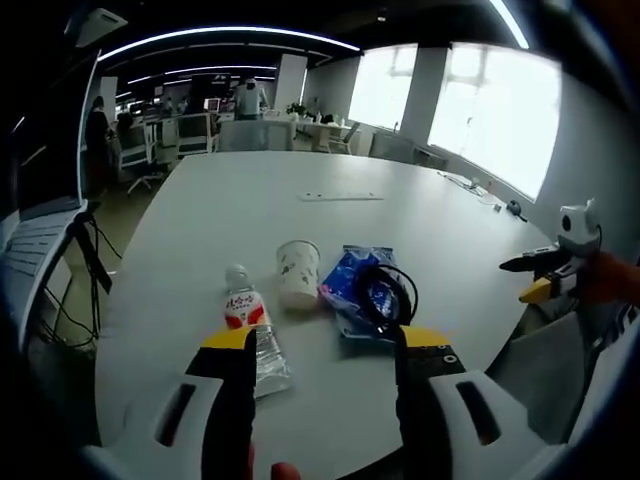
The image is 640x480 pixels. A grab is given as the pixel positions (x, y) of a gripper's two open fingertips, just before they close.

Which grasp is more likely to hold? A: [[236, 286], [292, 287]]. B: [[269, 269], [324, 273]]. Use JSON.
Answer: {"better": "B", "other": "finger_hits_object"}

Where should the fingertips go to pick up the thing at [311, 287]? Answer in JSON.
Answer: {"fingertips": [[268, 272], [325, 278]]}

